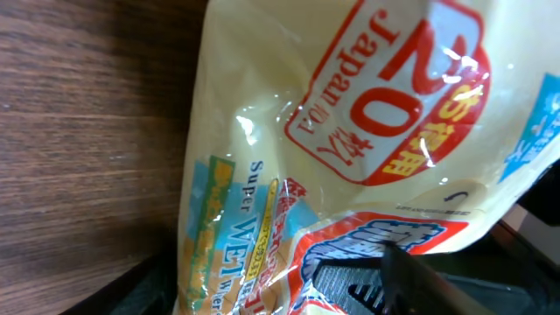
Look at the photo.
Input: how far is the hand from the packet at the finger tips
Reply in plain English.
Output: approx 2.2 inches
